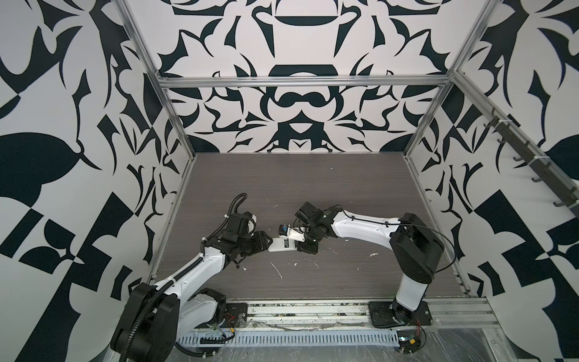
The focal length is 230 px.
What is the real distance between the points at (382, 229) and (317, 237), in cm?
26.0
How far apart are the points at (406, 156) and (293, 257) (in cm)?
84.0
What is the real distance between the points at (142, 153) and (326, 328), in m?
0.901
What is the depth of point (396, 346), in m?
0.708
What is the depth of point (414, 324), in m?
0.734
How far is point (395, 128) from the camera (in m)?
1.161
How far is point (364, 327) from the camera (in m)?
0.734
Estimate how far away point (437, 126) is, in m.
1.043
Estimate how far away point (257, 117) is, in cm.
110.4
